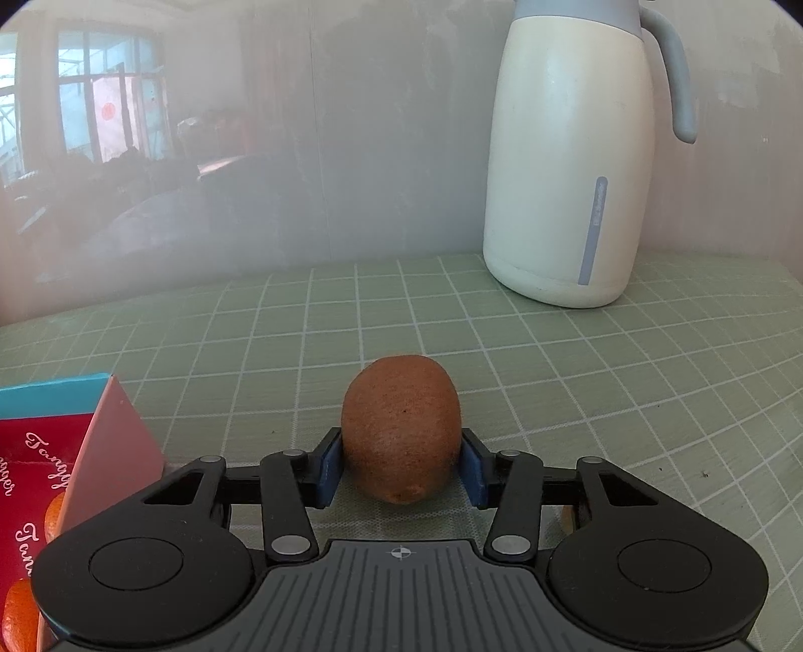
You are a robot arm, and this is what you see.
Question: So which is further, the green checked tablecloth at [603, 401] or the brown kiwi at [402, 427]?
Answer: the green checked tablecloth

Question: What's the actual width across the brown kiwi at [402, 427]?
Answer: approximately 4.1 centimetres

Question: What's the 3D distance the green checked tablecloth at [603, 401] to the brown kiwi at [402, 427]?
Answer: approximately 12.4 centimetres

